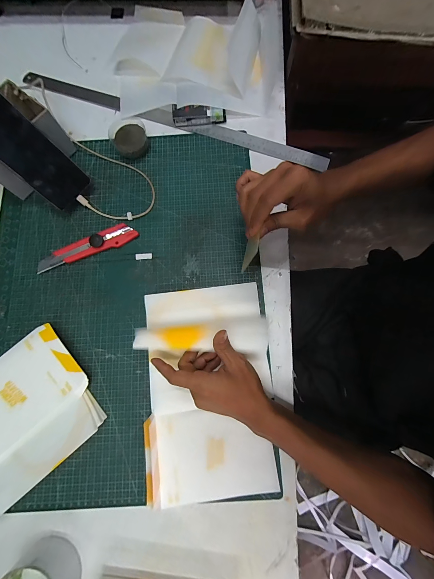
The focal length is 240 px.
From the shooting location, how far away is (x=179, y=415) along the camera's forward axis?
0.344 metres

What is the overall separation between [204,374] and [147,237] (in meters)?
0.248

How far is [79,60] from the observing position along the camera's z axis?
1.673ft

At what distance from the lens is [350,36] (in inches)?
15.17

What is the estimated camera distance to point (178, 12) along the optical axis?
20.19 inches

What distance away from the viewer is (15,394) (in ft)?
1.144

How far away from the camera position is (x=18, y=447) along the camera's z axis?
0.334 metres

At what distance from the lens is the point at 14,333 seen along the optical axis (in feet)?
1.238

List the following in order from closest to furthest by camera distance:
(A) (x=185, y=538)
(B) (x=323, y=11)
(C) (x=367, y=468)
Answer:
1. (C) (x=367, y=468)
2. (A) (x=185, y=538)
3. (B) (x=323, y=11)

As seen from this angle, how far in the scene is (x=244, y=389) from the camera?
29.2 centimetres

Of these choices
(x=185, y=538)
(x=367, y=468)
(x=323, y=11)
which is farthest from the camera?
(x=323, y=11)

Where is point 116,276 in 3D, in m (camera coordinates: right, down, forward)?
(-0.166, -0.022, 0.395)

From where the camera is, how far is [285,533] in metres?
0.316

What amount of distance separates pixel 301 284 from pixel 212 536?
420 mm

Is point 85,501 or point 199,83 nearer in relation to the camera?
point 85,501

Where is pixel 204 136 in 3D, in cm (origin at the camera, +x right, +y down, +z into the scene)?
(-2.3, -28.9, 45.1)

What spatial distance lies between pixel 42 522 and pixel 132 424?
0.166m

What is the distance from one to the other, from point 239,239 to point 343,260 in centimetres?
87.6

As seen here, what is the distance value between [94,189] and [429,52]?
24.93 inches

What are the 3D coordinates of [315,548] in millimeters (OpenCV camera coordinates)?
(352, 925, 857)

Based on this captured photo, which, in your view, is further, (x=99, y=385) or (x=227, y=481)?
(x=99, y=385)

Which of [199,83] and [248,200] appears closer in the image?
[248,200]

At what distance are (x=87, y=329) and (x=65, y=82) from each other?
20.69 inches
